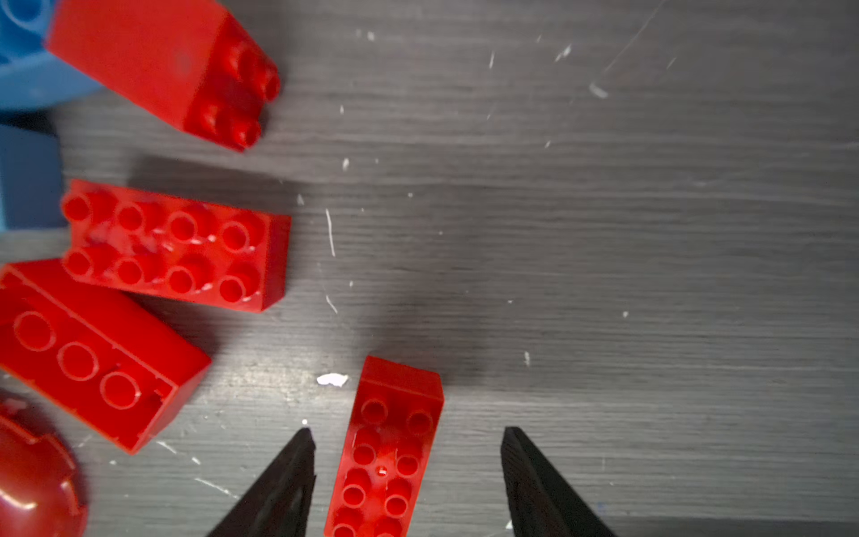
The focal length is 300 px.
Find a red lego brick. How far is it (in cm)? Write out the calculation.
Position in the image: (398, 398)
Endpoints: (344, 445), (426, 467)
Size in the image = √((426 − 344)² + (467 − 445)²) = 85 px
Physical size ≈ 3.0 cm
Depth = focal length × physical size ÷ size in the image = 300 × 3.0 ÷ 85 = 10.6 cm
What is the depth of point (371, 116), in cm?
10.9
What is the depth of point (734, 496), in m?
0.134
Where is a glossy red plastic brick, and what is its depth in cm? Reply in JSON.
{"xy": [168, 247], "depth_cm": 9.9}
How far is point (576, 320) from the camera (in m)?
0.121
